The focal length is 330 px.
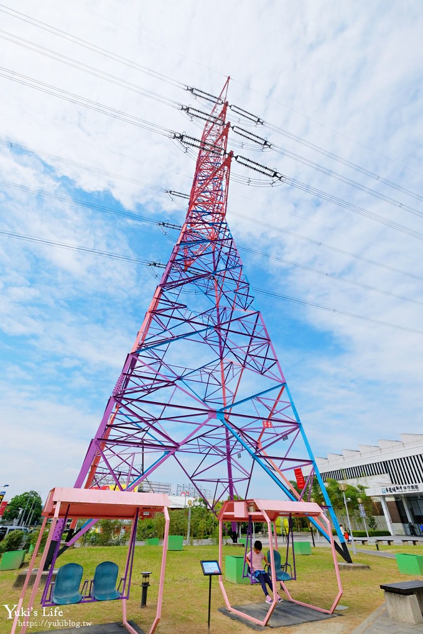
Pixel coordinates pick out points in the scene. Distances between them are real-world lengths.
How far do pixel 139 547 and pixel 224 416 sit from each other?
14.3 meters

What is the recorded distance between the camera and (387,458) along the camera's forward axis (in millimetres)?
51438

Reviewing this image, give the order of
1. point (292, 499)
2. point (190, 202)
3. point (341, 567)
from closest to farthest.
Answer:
1. point (292, 499)
2. point (341, 567)
3. point (190, 202)

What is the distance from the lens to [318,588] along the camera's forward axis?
35.9 ft

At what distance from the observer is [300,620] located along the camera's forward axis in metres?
7.73

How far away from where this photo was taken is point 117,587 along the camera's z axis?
1056 centimetres

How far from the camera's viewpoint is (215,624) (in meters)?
7.32

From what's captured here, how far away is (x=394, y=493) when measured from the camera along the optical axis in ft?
144

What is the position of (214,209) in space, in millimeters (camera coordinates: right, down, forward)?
(180, -6937, 20891)

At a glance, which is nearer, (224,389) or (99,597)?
(99,597)

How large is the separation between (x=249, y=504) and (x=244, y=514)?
502 mm

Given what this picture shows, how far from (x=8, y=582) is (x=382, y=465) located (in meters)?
55.8

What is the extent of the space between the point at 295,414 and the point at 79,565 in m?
8.82

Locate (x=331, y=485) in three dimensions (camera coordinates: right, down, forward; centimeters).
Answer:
(1741, 2442, 4700)

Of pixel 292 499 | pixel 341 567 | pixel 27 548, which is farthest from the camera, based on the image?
pixel 27 548

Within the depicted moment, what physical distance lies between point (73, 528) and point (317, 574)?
10309 millimetres

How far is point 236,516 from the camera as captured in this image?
980cm

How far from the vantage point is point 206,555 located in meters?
17.9

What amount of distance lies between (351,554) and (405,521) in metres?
33.6

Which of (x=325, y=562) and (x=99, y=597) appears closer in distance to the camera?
(x=99, y=597)

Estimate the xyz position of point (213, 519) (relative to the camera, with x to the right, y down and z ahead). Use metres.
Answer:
(0.22, 20.62, 33.00)

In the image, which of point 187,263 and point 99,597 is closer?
point 99,597

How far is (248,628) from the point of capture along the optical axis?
7.10 meters
